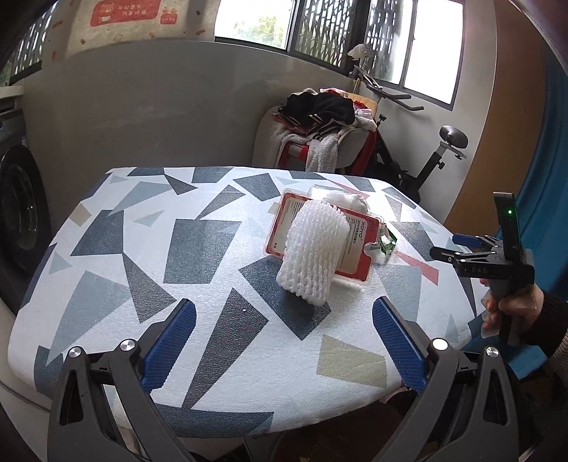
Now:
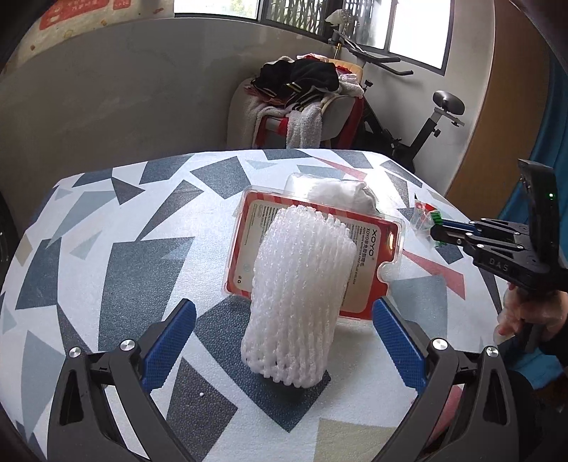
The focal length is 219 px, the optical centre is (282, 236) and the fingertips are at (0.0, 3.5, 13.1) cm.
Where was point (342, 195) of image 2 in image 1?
[344, 201]
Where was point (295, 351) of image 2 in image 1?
[311, 275]
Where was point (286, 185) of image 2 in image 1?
[308, 192]
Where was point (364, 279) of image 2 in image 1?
[355, 251]
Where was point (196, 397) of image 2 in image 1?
[240, 312]
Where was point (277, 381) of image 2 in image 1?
[298, 295]
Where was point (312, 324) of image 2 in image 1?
[321, 261]
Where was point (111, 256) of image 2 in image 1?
[175, 227]
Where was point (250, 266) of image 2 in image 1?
[284, 236]
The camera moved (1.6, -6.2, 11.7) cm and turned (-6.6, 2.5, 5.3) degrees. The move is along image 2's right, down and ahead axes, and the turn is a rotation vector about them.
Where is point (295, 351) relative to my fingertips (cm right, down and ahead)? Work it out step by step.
In image 1: (311, 275)
Lens distortion: too large to triangulate
Estimated depth ≈ 12.9 cm
Right of the camera ≈ 0.9 cm
Down from the camera ≈ 7.5 cm
Offset = (right, down, depth) - fingertips = (0.9, 7.5, 12.9) - (0.0, 3.5, 13.1) = (0.9, 4.0, -0.2) cm
Would closing now pinch that exact spot? no
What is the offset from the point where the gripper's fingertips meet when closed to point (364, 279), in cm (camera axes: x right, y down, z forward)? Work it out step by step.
In image 1: (355, 251)
Lens distortion: small
With the camera's turn undone = (355, 251) rotated by (6.6, -2.5, -5.3) degrees = (344, 219)
Parallax in y = 219 - 279 = -60 px
Pixels from centre = 219 - 236 = -17 px
Depth = (focal length * move down - pixels from centre * move ahead) / parallax = (219 * (-6.2) - (-17) * 11.7) / (-60) = (-1357.8 - (-198.9)) / (-60) = -1158.9 / (-60) = 19.3 cm
Right of the camera ≈ 7.7 cm
Down from the camera ≈ 4.0 cm
Offset = (right, down, depth) - fingertips = (7.7, 4.0, 19.3) - (0.0, 3.5, 13.1) = (7.7, 0.5, 6.2) cm
Would closing now pinch that exact spot? no
